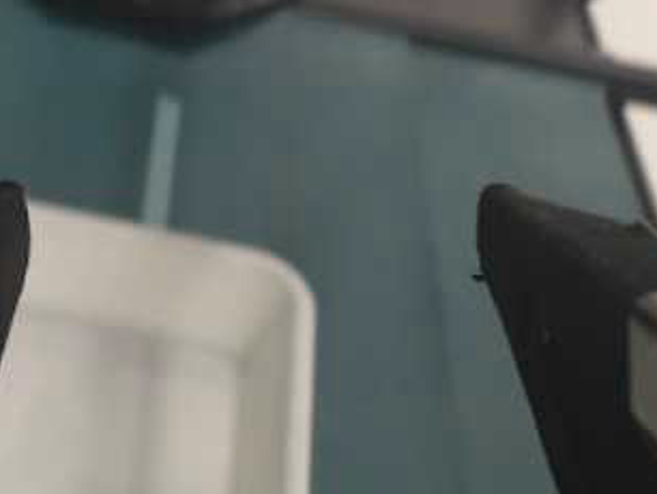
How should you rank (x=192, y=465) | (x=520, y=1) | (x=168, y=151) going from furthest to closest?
1. (x=520, y=1)
2. (x=168, y=151)
3. (x=192, y=465)

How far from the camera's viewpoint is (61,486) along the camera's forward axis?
0.540 m

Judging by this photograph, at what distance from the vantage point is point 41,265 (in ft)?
1.973

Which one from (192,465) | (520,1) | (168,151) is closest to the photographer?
(192,465)

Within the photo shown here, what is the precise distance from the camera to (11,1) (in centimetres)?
77.3

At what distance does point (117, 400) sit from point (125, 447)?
0.025 m

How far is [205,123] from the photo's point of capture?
73.6 cm

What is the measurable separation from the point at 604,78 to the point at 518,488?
1.182 ft

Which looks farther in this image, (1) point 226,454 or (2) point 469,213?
(2) point 469,213

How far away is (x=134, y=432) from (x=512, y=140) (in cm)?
33.5

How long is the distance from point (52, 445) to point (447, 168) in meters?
0.306

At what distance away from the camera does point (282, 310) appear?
599 mm

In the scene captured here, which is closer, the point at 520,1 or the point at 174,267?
the point at 174,267

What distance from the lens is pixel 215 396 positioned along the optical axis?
0.595 metres

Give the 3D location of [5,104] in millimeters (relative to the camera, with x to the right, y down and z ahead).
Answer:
(-168, -74, 703)

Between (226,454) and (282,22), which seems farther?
(282,22)

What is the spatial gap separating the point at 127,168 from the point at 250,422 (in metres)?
0.170

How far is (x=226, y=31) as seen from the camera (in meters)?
0.810

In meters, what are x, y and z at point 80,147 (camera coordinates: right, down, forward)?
(-0.127, -0.051, 0.693)

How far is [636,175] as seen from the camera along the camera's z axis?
2.681 feet

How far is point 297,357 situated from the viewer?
57.2cm

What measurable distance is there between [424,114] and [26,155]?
0.243 meters

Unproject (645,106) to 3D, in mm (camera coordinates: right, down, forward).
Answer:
(207, -92, 897)
